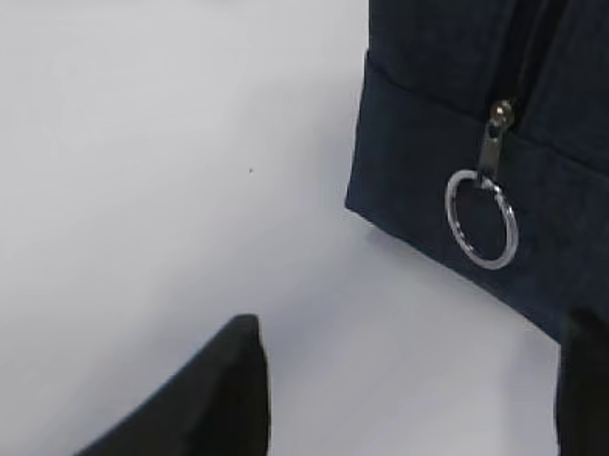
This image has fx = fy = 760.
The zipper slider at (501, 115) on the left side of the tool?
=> No
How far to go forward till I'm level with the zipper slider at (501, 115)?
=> 8.9 centimeters
